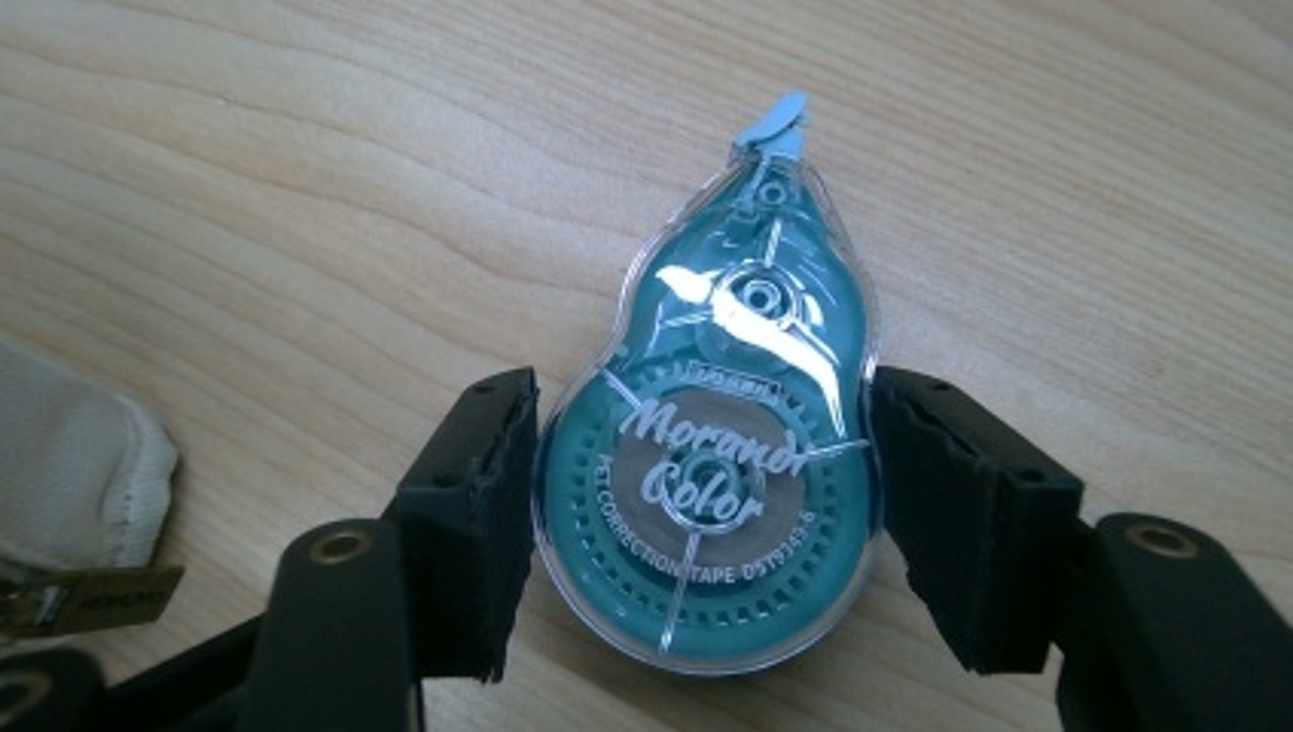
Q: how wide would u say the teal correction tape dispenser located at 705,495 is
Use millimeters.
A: Around 40 millimeters
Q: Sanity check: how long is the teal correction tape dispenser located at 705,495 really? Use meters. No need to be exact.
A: Around 0.06 meters
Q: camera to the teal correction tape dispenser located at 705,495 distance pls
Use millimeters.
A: Around 82 millimeters
